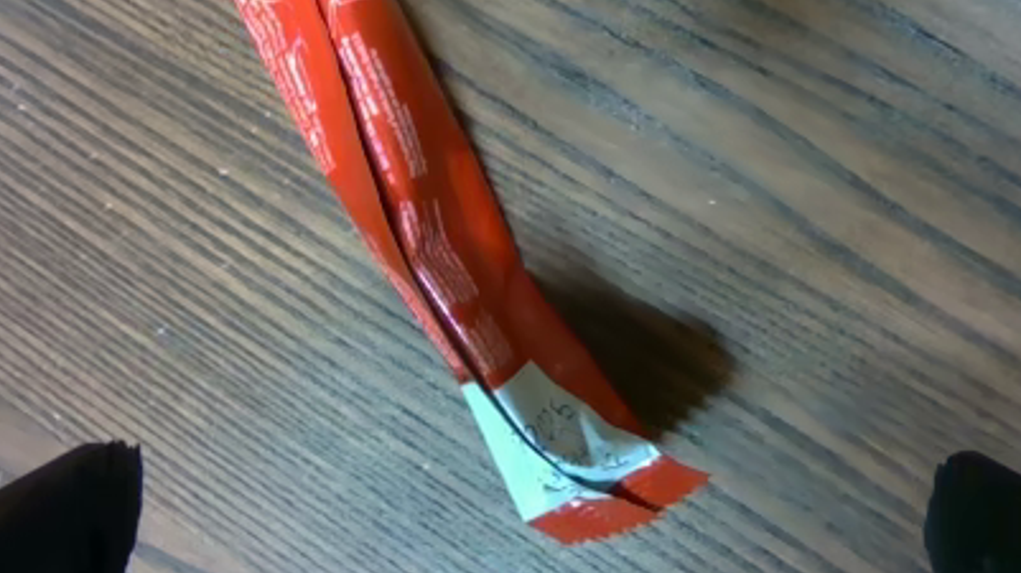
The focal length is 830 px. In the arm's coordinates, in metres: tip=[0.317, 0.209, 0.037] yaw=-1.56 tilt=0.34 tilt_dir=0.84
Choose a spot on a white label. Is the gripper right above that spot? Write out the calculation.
White label: pixel (563, 454)
Where the gripper would land: (589, 382)
Gap right in the picture: about -0.002 m
Gap up in the picture: about -0.008 m
Picture right, in the arm's axes = (cos(yaw), sin(yaw)) = (cos(-1.56), sin(-1.56)) = (0.011, -1.000)
Picture up, in the arm's axes = (-sin(yaw), cos(yaw)) = (1.000, 0.011)
Move = gap right * picture right + gap up * picture up = -0.002 * (0.011, -1.000) + (-0.008) * (1.000, 0.011) = (-0.008, 0.002) m
Goal = tip + move = (0.317, 0.209) + (-0.008, 0.002) = (0.309, 0.211) m
Length of the move = sqrt((-0.008)^2 + 0.002^2) = 0.008 m
Lined up (within 0.02 m)? 0.008 < 0.02, so yes
